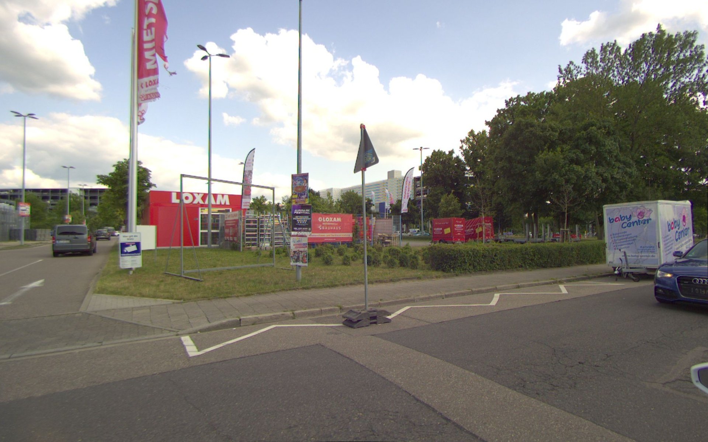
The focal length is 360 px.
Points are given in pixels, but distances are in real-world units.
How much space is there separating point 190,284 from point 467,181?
2935 inches

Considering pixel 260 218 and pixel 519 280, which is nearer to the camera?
pixel 519 280

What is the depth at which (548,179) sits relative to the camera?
28.2 meters

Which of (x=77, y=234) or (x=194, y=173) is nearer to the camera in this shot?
(x=194, y=173)

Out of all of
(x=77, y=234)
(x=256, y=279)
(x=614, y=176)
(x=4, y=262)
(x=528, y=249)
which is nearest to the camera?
(x=256, y=279)

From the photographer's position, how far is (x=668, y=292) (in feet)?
24.4

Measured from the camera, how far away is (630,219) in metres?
12.2

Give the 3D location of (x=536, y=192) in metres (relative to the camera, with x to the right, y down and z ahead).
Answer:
(15.90, -2.69, 32.07)

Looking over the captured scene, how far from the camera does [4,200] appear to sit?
51.8 m

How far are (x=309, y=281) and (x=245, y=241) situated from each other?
42.0ft

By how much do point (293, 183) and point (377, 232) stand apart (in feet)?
53.0

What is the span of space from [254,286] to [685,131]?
43.3m

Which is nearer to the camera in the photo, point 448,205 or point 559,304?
point 559,304

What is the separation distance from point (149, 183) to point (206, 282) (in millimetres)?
22745

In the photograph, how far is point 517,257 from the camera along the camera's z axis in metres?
14.4

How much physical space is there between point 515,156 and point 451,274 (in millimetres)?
23060

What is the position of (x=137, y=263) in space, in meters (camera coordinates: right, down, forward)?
(-7.11, 1.23, 11.77)

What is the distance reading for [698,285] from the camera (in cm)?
701

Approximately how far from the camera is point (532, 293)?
874cm

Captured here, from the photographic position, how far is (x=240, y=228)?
20.9 m

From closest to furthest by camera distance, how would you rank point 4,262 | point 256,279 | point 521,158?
point 256,279 → point 4,262 → point 521,158

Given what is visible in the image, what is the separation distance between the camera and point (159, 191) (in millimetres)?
23069

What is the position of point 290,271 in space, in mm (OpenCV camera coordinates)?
(-2169, 1495, 11841)
